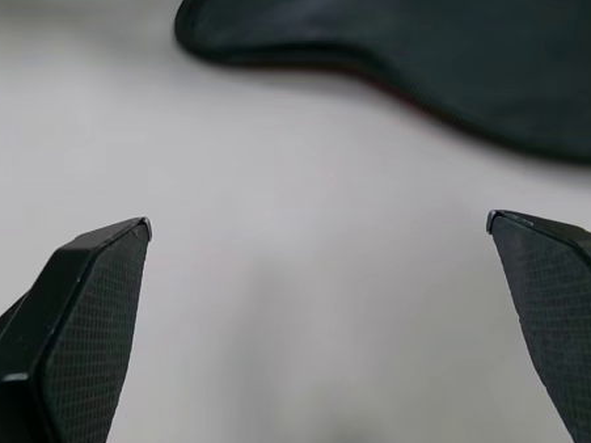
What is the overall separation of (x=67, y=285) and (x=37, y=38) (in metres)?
0.22

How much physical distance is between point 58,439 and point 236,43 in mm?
198

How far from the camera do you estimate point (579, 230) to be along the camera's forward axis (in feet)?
0.28

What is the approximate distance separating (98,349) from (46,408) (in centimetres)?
1.5

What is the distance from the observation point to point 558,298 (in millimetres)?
83

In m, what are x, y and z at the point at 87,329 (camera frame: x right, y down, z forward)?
(-0.029, 0.015, 0.070)

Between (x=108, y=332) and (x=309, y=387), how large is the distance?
7.7 centimetres

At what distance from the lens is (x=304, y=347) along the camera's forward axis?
0.484 feet

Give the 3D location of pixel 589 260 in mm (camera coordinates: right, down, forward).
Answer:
(42, 5, 76)

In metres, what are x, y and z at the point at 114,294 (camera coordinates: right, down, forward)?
(-0.029, 0.012, 0.082)

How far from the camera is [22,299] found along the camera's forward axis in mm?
68

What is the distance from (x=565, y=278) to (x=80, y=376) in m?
0.07

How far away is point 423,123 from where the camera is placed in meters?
0.21

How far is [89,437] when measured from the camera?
0.235ft

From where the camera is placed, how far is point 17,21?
243 mm

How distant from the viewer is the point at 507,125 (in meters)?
0.20

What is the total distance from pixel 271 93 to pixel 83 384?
17.2 centimetres

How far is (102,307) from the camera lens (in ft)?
0.25
